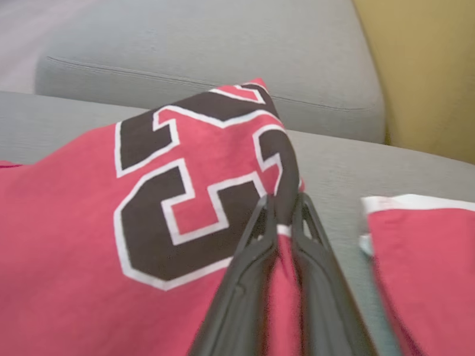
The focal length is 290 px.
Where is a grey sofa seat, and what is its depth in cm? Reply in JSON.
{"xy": [239, 15], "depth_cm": 50.3}
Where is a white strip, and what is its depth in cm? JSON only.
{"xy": [410, 201], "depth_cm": 19.5}
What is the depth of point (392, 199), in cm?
19.9
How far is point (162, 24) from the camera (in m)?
0.449
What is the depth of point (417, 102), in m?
0.448
